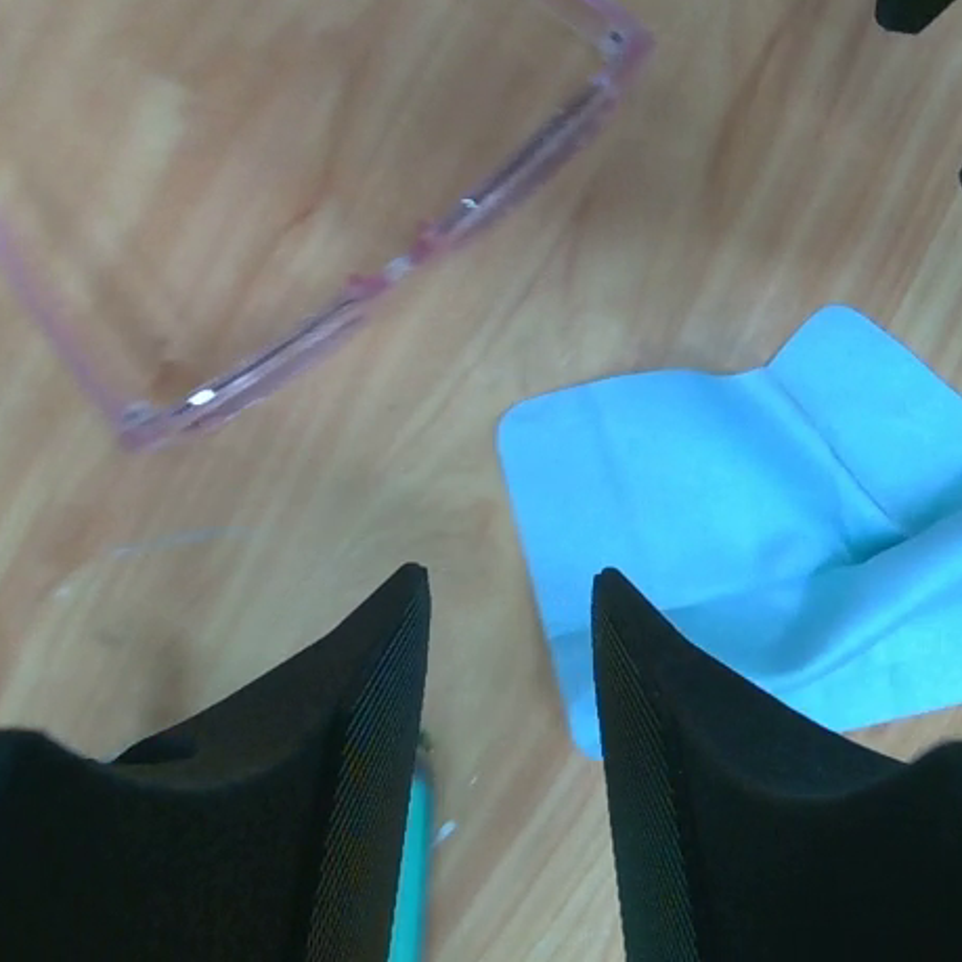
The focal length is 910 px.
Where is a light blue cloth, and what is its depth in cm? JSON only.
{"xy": [854, 541], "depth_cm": 23.0}
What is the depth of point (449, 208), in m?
0.23
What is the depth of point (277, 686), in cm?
9.3
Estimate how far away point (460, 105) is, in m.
0.23
